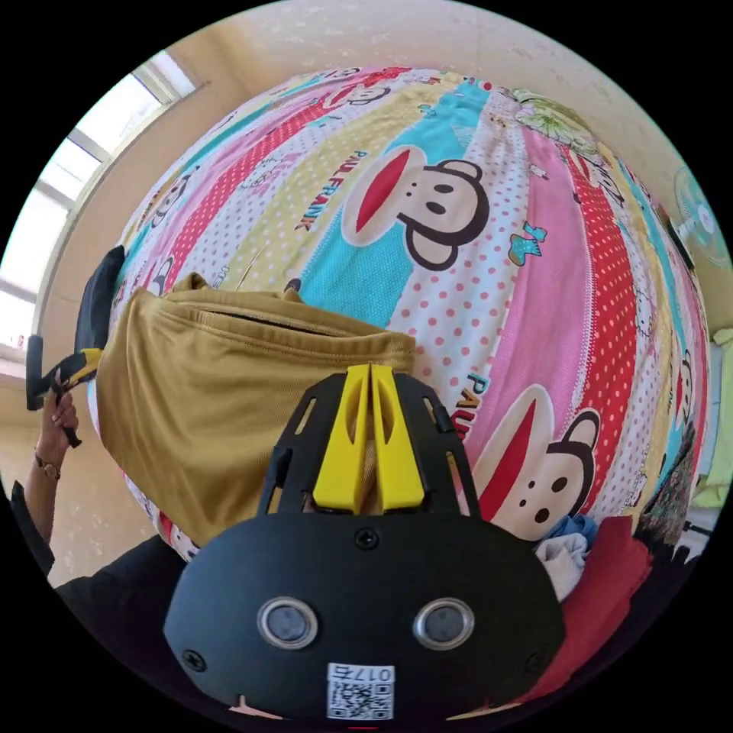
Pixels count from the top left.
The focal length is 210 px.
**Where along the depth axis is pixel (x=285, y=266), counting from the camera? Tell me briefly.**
Looks like 27.1 cm.

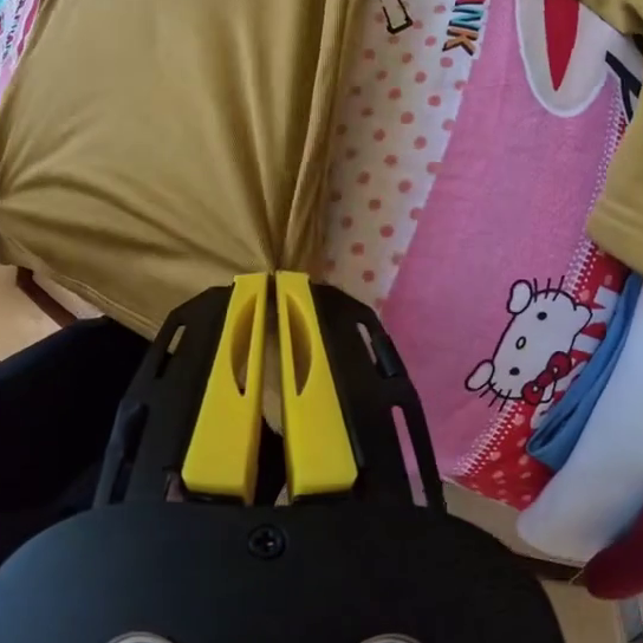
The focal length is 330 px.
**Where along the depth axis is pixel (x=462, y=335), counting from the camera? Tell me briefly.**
Looks like 25.5 cm.

